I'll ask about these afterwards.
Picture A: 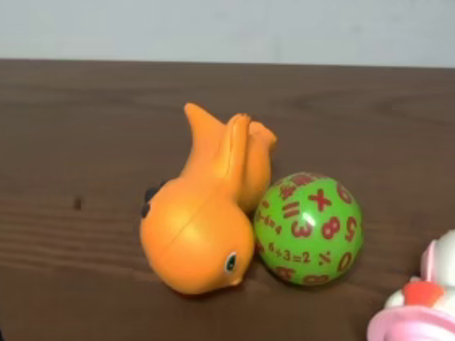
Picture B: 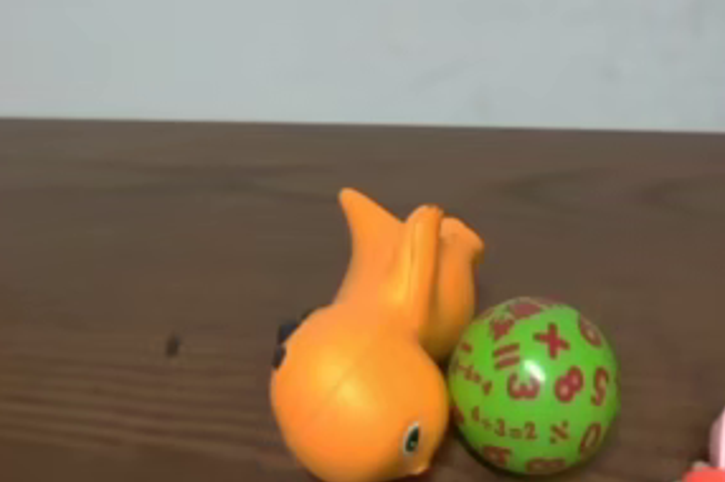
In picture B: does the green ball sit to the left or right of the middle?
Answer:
right
